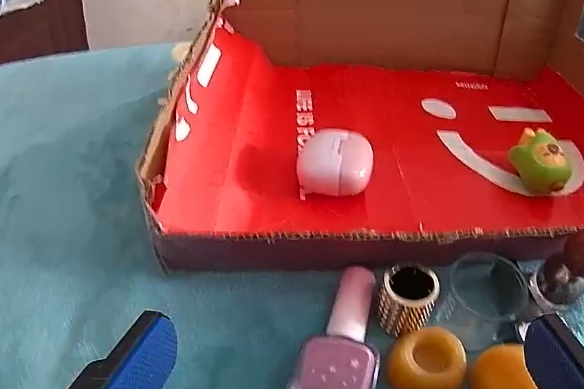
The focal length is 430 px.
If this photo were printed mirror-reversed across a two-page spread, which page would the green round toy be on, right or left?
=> left
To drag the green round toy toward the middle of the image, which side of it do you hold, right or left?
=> left
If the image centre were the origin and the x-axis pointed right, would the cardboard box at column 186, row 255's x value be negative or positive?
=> negative
